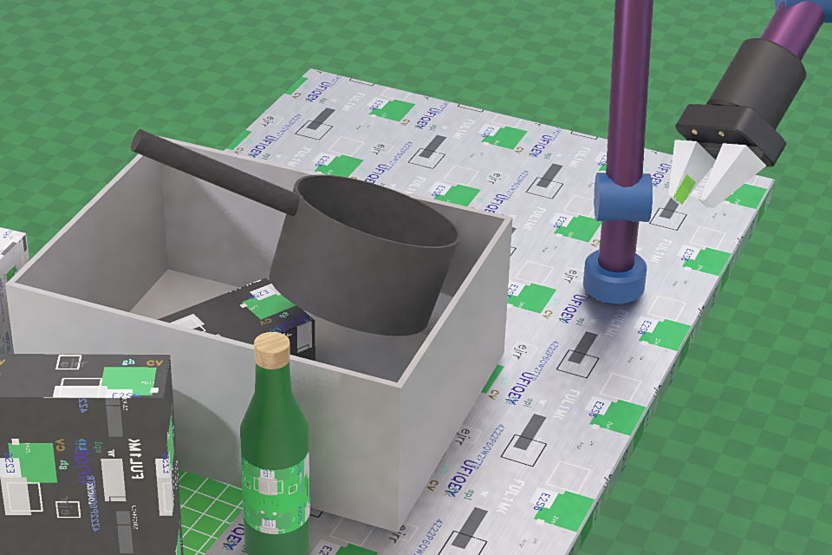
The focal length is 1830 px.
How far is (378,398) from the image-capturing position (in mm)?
1620

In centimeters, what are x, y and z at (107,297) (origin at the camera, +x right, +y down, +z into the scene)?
(-32.2, 2.0, 191.2)

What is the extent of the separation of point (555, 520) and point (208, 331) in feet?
1.31

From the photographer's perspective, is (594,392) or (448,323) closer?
(448,323)

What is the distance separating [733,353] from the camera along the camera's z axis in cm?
311.7

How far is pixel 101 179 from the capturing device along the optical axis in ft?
11.57

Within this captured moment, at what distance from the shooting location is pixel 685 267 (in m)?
2.07

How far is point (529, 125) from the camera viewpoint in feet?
7.63

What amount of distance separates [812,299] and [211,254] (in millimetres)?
1558

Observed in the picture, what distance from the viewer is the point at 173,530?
1.52m

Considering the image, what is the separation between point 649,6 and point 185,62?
7.129ft

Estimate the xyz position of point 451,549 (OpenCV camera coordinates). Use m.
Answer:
(0.033, 0.250, 1.684)

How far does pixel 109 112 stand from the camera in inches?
147.31

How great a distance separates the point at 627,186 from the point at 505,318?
19.5 cm

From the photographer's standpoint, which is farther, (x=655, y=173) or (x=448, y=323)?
(x=655, y=173)

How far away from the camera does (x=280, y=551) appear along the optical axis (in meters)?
1.65

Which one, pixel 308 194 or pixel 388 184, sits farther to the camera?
pixel 388 184
